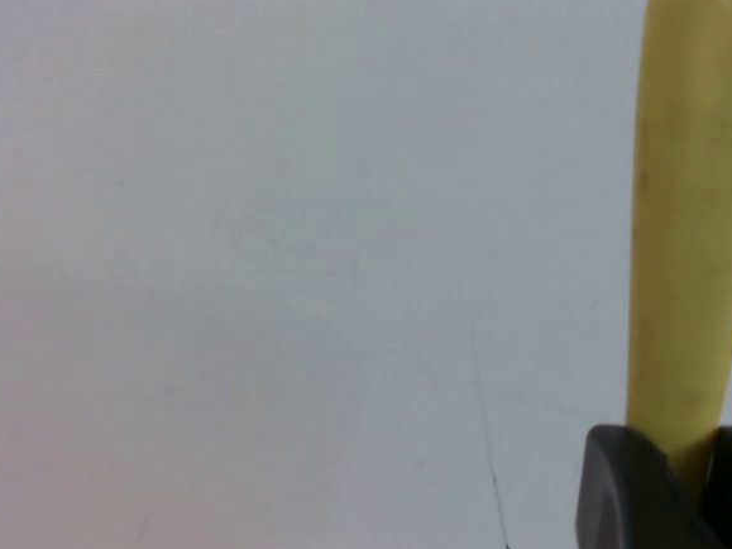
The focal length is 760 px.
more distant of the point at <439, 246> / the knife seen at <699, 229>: point at <439, 246>
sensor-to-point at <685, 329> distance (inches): 4.7
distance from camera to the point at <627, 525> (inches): 3.2
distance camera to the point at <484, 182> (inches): 9.9
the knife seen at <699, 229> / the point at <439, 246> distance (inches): 5.5
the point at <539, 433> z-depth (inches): 11.2
